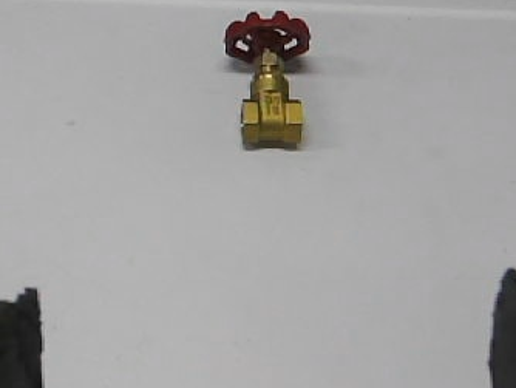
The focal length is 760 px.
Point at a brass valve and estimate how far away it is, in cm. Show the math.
Location: (264, 42)
Endpoints: (267, 19), (267, 144)
Size in the image = 144 - 19 = 125 px
True size ~ 7.1 cm
Distance = focal length * true size / size in the image = 760 * 7.1 / 125 = 43.2 cm
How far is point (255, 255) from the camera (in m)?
0.40
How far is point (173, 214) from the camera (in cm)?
41.1
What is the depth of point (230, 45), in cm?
45.5
